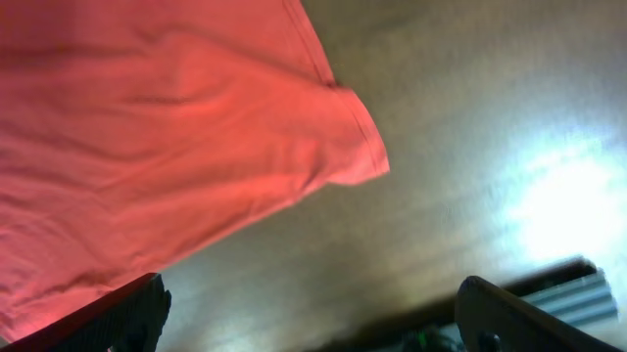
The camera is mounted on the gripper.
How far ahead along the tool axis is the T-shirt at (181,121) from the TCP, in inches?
I'd say 11.2 in.

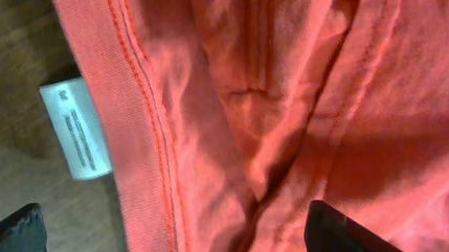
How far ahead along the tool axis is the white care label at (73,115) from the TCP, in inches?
I'd say 1.0 in.

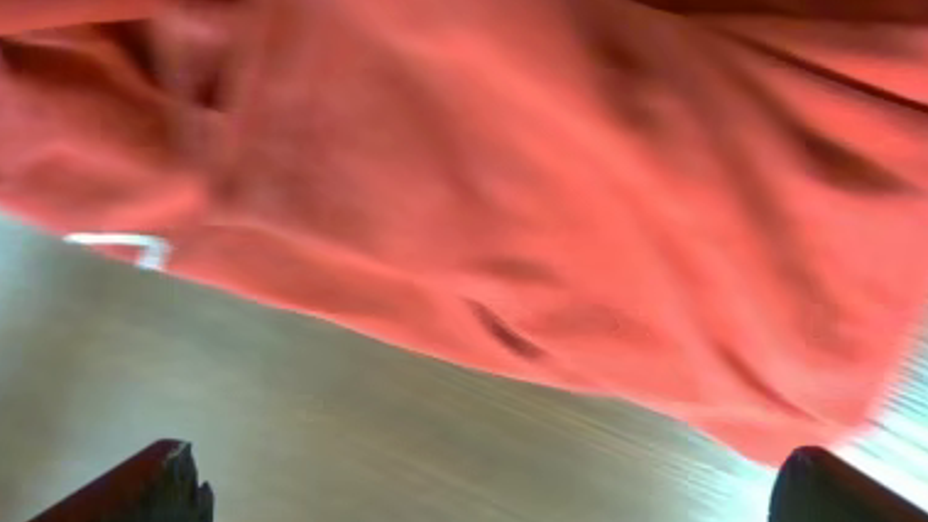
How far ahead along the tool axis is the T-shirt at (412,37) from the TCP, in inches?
I'd say 5.0 in.

